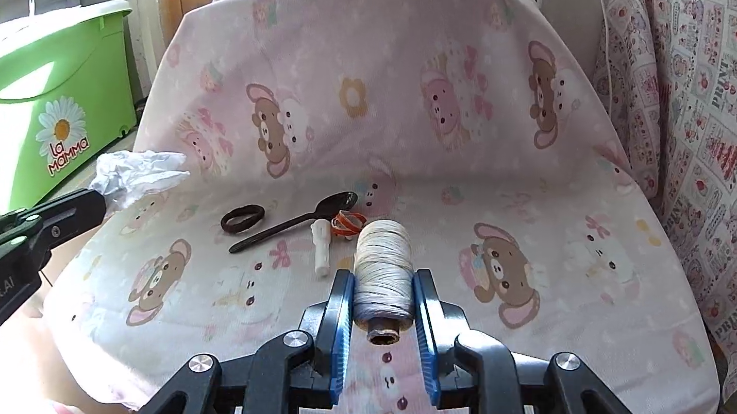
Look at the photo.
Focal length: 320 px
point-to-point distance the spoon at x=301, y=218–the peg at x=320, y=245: 4.0 cm
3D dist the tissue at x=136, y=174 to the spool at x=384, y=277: 14.5 cm
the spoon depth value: 25.7 cm
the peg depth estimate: 22.9 cm
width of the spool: 2.1 cm
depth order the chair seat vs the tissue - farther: The chair seat
